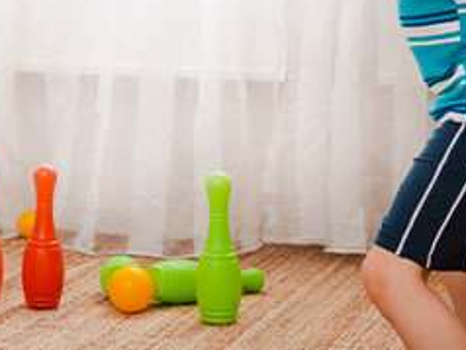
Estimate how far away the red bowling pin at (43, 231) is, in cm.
293.0
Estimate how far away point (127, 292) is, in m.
2.916
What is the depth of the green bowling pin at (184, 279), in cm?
295.5
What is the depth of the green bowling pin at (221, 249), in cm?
282.8
